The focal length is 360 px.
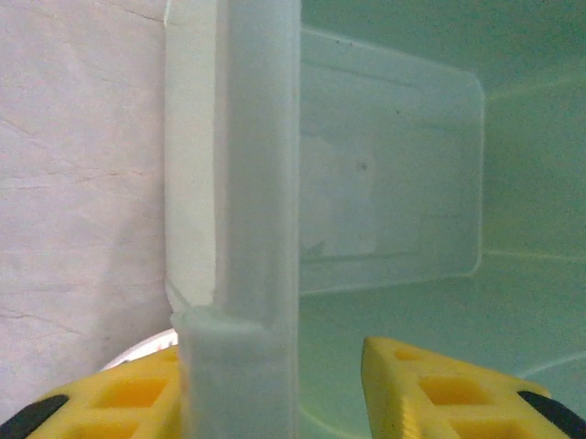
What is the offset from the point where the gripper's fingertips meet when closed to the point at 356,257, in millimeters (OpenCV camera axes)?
(54, -6, 196)

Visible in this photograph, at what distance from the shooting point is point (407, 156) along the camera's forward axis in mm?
307

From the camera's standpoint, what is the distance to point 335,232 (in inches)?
10.88

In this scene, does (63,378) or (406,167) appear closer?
(63,378)

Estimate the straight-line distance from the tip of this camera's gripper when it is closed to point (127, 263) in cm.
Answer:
15.6

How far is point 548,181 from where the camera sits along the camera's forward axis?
0.306 m

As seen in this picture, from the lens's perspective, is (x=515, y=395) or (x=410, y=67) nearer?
(x=515, y=395)

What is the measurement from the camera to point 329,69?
0.256m

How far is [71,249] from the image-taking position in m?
0.201

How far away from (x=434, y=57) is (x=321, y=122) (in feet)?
0.406

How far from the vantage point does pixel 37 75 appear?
0.649ft

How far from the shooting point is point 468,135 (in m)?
0.342

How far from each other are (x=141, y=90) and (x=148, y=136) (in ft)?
0.097

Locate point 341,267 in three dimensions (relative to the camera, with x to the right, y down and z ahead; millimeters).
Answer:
(42, 37, 282)

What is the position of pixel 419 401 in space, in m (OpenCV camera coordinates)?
(0.022, 0.031, 0.060)

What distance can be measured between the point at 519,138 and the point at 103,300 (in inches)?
14.14

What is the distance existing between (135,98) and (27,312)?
13.6cm

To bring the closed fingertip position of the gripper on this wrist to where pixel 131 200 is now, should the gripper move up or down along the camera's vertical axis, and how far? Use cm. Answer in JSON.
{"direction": "up", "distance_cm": 4.7}

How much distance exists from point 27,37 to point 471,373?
25.6 cm

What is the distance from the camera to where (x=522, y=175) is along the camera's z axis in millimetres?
324

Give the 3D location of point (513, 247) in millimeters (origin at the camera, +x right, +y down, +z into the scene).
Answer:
(211, 25, 334)

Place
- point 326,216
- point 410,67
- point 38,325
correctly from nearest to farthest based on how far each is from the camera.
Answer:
point 38,325
point 326,216
point 410,67

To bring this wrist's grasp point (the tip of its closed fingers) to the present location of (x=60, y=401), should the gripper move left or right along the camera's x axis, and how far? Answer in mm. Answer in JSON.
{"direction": "left", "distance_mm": 40}

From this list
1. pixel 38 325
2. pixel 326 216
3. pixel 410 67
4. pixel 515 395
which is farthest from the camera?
pixel 410 67

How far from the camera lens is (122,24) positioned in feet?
0.720

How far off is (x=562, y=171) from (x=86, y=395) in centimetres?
36.1

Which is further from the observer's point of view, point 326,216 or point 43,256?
point 326,216
